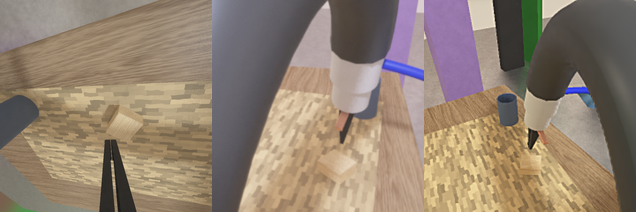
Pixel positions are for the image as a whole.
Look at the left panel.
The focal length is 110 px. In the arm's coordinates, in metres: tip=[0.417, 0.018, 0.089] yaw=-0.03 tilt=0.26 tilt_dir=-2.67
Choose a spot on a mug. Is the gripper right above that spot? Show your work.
Mug: at (16, 117)
Going straight down, the gripper lands at: (113, 126)
Offset right in the image ~ -0.174 m
Offset up in the image ~ 0.008 m
Image right, in the arm's axes = (cos(yaw), sin(yaw)) = (cos(-0.03), sin(-0.03)) = (1.000, -0.030)
Image up, in the arm's axes = (-sin(yaw), cos(yaw)) = (0.030, 1.000)
Move = offset right * image right + offset up * image up = -0.174 * (1.000, -0.030) + 0.008 * (0.030, 1.000) = (-0.174, 0.013) m
Goal = tip + move = (0.417, 0.018) + (-0.174, 0.013) = (0.243, 0.031) m
Distance to move = sqrt((-0.174)**2 + 0.013**2) = 0.174 m
Lined up (within 0.02 m)? 0.174 >= 0.02, so no
